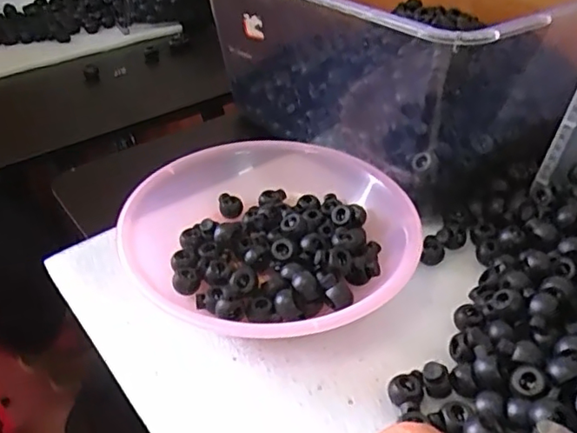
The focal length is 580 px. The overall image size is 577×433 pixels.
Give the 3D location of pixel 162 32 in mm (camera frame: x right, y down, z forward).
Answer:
(-169, -248, 765)

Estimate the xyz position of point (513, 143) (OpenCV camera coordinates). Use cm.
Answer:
(16.2, -5.3, 43.9)

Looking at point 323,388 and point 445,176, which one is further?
point 445,176

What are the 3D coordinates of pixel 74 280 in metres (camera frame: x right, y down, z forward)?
(-0.150, 0.045, 0.394)

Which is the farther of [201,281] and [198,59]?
[198,59]

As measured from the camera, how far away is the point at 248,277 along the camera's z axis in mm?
357

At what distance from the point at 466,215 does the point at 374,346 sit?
5.28 inches

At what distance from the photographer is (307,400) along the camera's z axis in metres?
0.318

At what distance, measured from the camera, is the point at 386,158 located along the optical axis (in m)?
0.430

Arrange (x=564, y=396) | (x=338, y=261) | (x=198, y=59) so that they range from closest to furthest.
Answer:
(x=564, y=396) → (x=338, y=261) → (x=198, y=59)

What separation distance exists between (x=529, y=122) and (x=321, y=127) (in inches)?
6.04

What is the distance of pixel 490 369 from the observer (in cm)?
31.1

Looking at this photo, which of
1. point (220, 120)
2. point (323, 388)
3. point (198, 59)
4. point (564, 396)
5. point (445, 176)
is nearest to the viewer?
point (564, 396)

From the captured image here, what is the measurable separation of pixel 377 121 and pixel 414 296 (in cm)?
13.2

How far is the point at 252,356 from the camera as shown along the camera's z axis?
0.339 metres

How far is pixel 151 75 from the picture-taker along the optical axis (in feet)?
2.284

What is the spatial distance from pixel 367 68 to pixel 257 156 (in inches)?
4.36

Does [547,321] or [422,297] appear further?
[422,297]

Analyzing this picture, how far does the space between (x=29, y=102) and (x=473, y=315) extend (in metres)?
0.564

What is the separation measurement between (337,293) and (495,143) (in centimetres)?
17.6

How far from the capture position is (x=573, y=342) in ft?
1.032

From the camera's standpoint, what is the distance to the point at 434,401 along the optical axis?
0.316 metres

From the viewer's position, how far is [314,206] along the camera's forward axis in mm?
434
